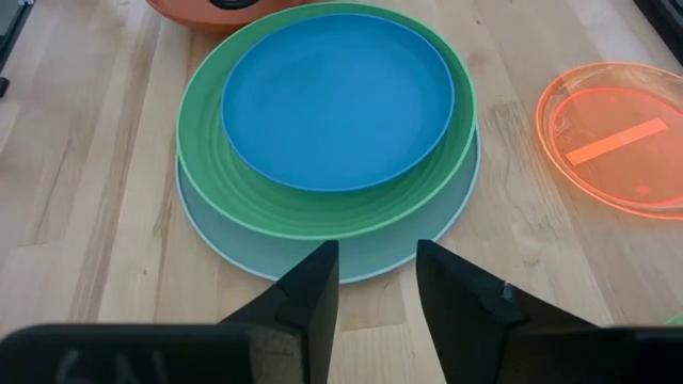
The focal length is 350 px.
In the plane at right angles to the fingers, the tool must move to align with the orange plate near (x=610, y=105) by 233 millimetres right and 23 millimetres up.
Along where the gripper points, the separation between its tips and the green plate near (x=285, y=212) is 154 millimetres.
Laterally, the green plate near (x=285, y=212) lies away from the gripper tips by 57 millimetres left.
